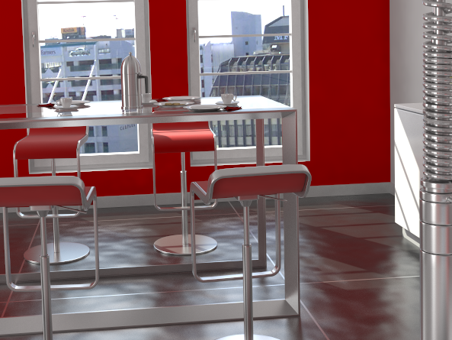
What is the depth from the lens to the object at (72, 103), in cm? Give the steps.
Edges: (54, 103), (89, 102)
Physical size across the line of sight ≈ 19.4 cm
Size in the image = √((89 − 54)² + (103 − 102)²) = 35 px
Focal length ≈ 680 px
Depth = focal length × physical size / size in the image = 680 × 19.4 / 35 = 376.9 cm
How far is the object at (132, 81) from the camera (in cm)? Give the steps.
Edges: (129, 52), (131, 110)
Physical size across the line of sight ≈ 30.1 cm
Size in the image = √((131 − 129)² + (110 − 52)²) = 58 px
Depth = focal length × physical size / size in the image = 680 × 30.1 / 58 = 352.9 cm
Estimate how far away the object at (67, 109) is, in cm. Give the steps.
Edges: (53, 107), (78, 108)
Physical size across the line of sight ≈ 13.3 cm
Size in the image = √((78 − 53)² + (108 − 107)²) = 25 px
Depth = focal length × physical size / size in the image = 680 × 13.3 / 25 = 361.8 cm
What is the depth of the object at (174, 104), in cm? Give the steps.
Edges: (157, 103), (194, 103)
Physical size across the line of sight ≈ 18.9 cm
Size in the image = 194 − 157 = 37 px
Depth = focal length × physical size / size in the image = 680 × 18.9 / 37 = 347.4 cm
